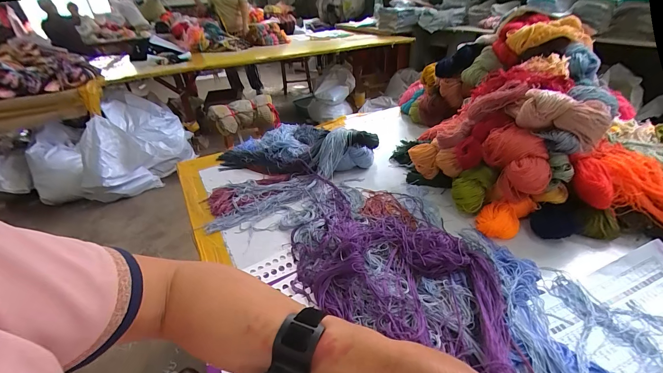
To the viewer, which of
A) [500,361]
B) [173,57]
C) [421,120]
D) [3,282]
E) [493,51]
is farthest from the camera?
[173,57]

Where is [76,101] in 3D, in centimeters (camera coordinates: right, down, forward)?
(-159.4, -53.1, 183.4)

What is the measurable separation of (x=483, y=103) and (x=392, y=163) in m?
0.27

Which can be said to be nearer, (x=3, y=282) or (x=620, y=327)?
(x=3, y=282)

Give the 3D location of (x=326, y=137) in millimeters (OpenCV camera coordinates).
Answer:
(-11, -119, 712)

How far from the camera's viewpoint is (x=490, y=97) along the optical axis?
0.56m

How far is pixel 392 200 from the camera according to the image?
0.62m

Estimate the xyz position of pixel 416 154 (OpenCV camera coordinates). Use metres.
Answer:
(0.192, -0.071, 0.662)

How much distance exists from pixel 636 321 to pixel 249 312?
19.32 inches

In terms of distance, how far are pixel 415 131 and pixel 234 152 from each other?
57.9 cm

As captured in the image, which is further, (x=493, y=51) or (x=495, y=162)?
(x=493, y=51)

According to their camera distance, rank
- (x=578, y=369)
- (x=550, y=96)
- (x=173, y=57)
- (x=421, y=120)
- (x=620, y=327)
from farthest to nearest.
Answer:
(x=173, y=57) → (x=421, y=120) → (x=550, y=96) → (x=620, y=327) → (x=578, y=369)

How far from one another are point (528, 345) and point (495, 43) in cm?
75.8

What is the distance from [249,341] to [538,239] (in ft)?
1.67

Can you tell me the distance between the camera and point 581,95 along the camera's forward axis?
0.50m

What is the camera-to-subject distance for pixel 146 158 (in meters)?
1.84

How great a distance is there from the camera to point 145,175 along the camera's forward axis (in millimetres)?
1963

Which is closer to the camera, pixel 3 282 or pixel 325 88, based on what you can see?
pixel 3 282

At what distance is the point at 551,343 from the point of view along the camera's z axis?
355 millimetres

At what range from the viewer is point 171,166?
2180 millimetres

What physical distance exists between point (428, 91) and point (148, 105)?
2.10m

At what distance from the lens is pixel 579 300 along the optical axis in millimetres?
408

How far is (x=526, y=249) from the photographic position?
50.1 cm
